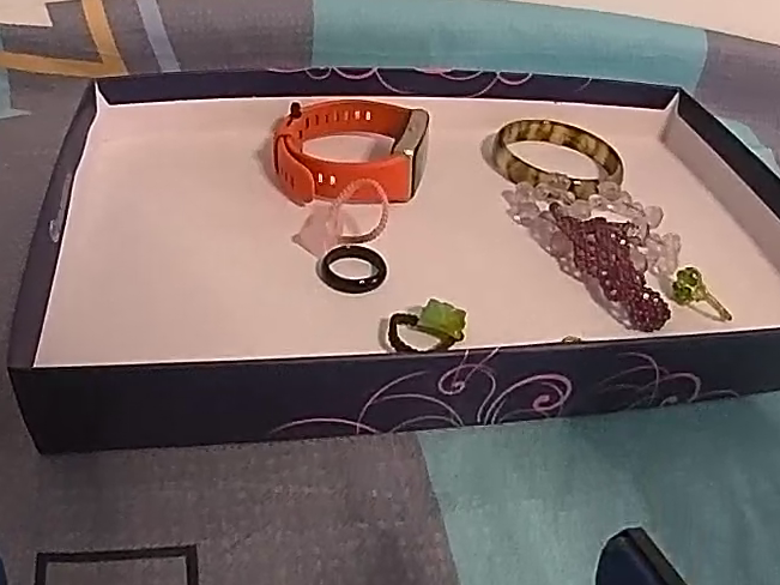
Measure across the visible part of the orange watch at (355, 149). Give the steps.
Actual span ~ 5.8 cm
Edges: (272, 151), (423, 149)
Span in pixels = sqrt((423 - 272)**2 + (151 - 149)**2) = 151 px
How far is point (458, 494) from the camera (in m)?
0.188
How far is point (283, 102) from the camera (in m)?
0.321
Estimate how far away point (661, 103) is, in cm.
34.0
